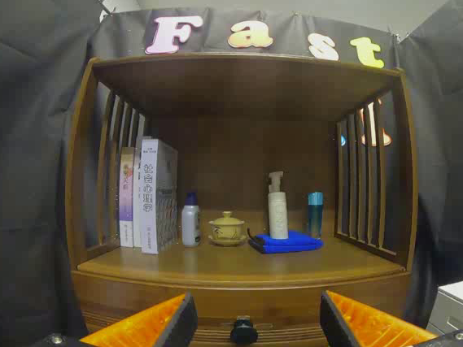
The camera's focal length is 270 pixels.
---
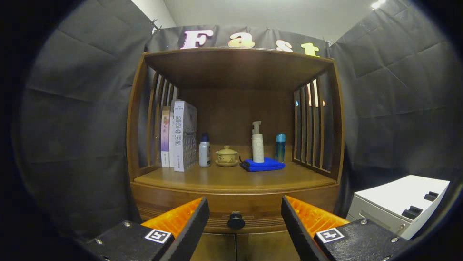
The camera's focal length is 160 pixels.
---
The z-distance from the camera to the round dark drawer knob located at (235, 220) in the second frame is 264 mm.
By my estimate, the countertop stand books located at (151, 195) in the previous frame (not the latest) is 483 mm from the camera.
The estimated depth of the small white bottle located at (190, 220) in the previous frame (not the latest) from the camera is 553 mm.
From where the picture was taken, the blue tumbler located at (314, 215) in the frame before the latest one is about 594 mm away.
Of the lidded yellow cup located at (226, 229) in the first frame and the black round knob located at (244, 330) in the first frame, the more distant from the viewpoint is the lidded yellow cup.
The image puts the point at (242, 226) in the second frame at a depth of 261 mm.
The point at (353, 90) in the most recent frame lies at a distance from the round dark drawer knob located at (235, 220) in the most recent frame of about 1290 mm.
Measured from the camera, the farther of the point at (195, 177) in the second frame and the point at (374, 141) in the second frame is the point at (374, 141) in the second frame.
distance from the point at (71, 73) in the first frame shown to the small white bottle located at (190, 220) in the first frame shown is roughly 1034 mm
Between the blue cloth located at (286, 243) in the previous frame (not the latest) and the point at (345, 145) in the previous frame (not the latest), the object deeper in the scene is the point at (345, 145) in the previous frame (not the latest).
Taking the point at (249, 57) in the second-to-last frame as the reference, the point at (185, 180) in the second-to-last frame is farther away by 318 mm.
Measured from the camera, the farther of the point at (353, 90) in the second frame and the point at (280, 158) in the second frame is the point at (353, 90) in the second frame.
